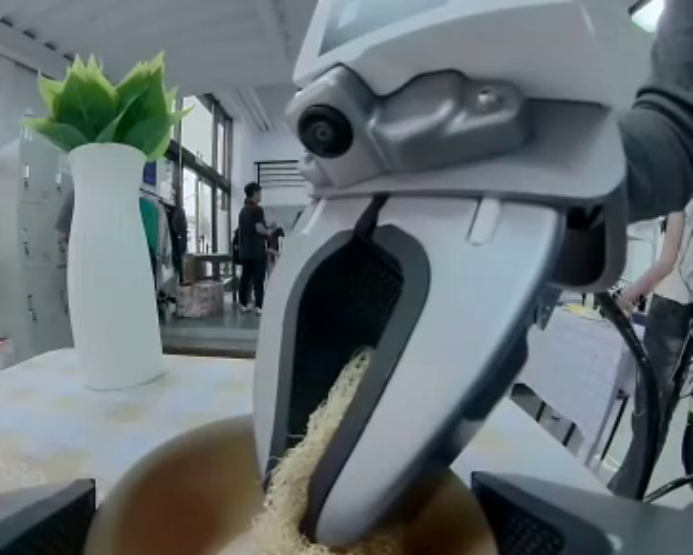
The distance between the camera and the spot at pixel x=426, y=216 comes out to 3.9 inches.
The distance between the camera and the spot at pixel x=235, y=325 comes out to 107.0 inches.
The distance between the camera and the spot at pixel x=420, y=248 comes out to 3.7 inches.
The distance between the camera and the spot at pixel x=399, y=435 comes out to 2.9 inches.
The distance between the camera and the spot at pixel x=264, y=393 comes out to 4.1 inches.
The distance between the camera and the spot at pixel x=189, y=502 comes out to 3.0 inches.
